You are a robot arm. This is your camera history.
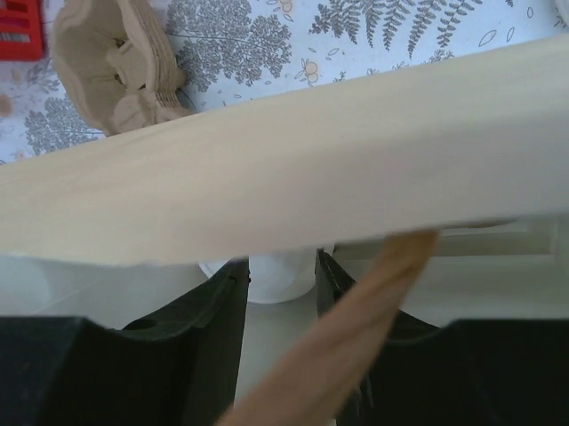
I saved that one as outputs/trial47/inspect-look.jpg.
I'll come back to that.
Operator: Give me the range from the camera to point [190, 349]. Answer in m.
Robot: approximately 0.061 meters
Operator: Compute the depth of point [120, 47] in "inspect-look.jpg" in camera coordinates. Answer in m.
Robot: approximately 0.323 meters
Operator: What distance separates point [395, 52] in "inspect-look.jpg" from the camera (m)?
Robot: approximately 0.262 meters
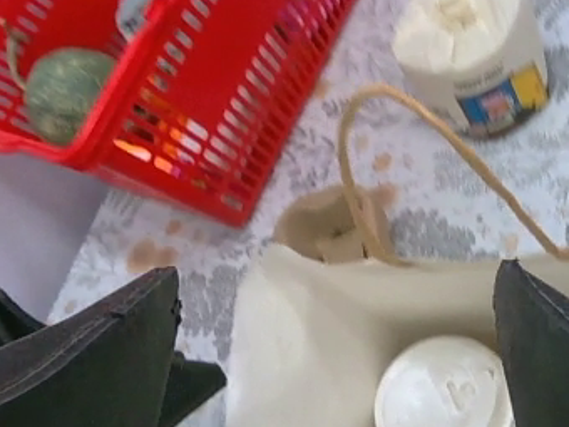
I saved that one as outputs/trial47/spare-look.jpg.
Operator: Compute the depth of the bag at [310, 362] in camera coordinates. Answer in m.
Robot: approximately 0.361 meters
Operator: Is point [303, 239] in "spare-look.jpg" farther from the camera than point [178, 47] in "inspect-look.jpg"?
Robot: yes
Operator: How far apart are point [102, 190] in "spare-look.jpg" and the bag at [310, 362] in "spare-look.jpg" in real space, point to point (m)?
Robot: approximately 0.650 meters
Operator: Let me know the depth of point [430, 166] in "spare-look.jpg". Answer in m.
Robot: approximately 0.627 meters
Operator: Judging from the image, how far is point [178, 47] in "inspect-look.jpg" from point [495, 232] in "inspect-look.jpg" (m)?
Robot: approximately 0.317 meters
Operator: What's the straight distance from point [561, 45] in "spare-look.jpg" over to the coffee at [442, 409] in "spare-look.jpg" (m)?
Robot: approximately 0.387 meters
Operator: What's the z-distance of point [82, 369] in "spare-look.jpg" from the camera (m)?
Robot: approximately 0.098 meters
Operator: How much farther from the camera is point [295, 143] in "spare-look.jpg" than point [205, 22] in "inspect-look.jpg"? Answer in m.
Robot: 0.428 meters
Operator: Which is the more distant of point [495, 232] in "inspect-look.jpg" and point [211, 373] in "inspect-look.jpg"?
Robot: point [495, 232] in "inspect-look.jpg"
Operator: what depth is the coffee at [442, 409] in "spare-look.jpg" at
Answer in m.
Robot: approximately 0.382 meters
